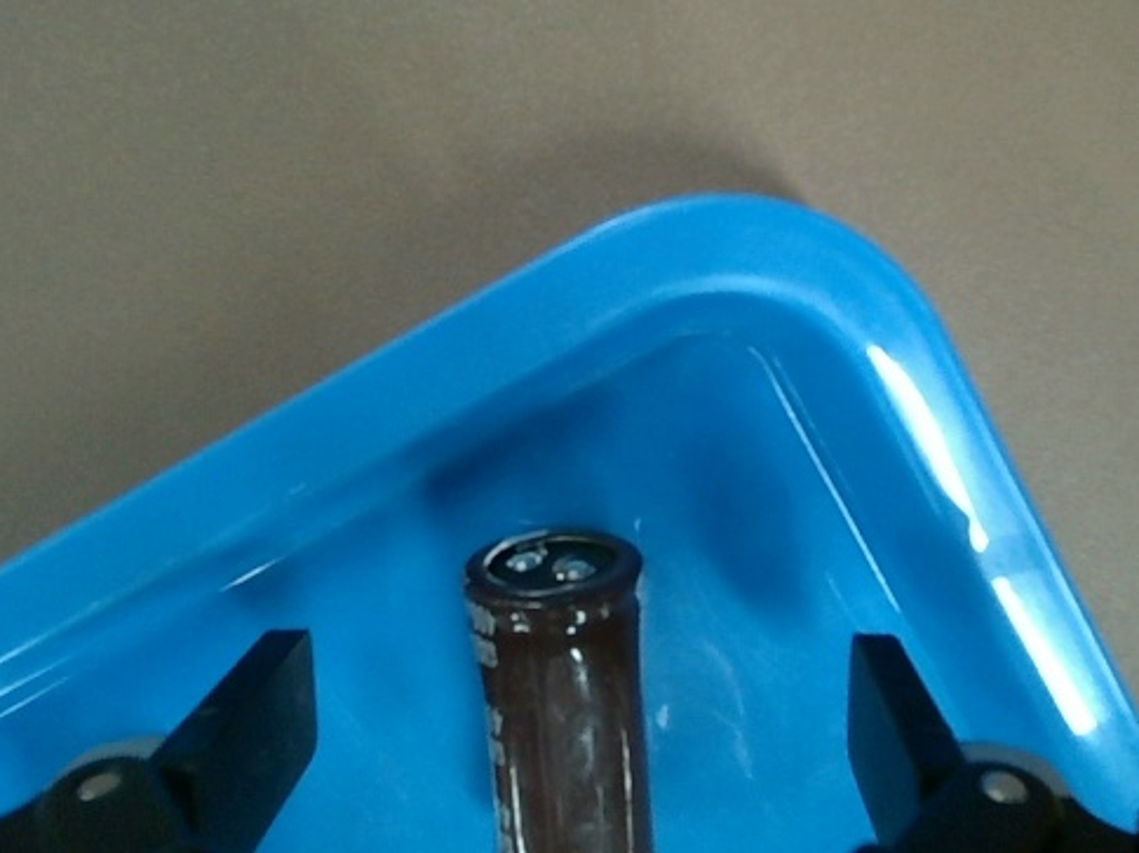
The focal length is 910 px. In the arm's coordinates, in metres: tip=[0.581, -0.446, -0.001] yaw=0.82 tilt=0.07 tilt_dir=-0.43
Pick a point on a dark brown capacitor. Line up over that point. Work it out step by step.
Dark brown capacitor: at (560, 729)
Where the gripper would land: (582, 683)
Offset right in the picture ≈ -0.002 m
Offset up in the picture ≈ 0.008 m (as if seen from straight overhead; perspective puts the point's pixel below the landing spot)
Picture right, in the arm's axes = (cos(yaw), sin(yaw)) = (cos(0.82), sin(0.82)) = (0.682, 0.731)
Picture up, in the arm's axes = (-sin(yaw), cos(yaw)) = (-0.731, 0.682)
Move = offset right * picture right + offset up * picture up = -0.002 * (0.682, 0.731) + 0.008 * (-0.731, 0.682) = (-0.007, 0.004) m
New position = tip + move = (0.581, -0.446) + (-0.007, 0.004) = (0.574, -0.442) m
Distance to move = sqrt((-0.007)^2 + 0.004^2) = 0.008 m
Already lined up (within 0.02 m)? 0.008 < 0.02, so yes
